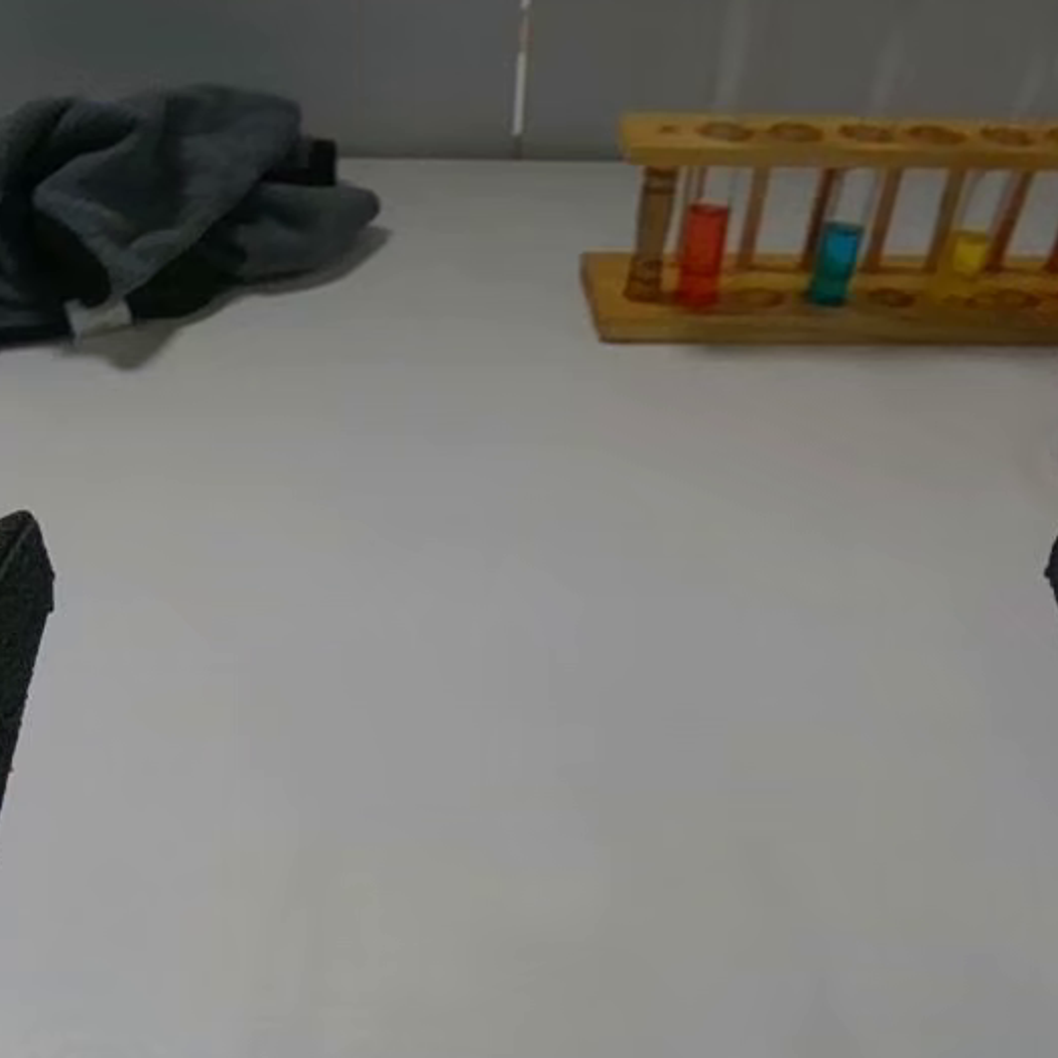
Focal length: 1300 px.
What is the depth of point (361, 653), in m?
0.394
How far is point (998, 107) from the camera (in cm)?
72.0
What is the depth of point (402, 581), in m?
0.420
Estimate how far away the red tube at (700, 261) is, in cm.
52.5
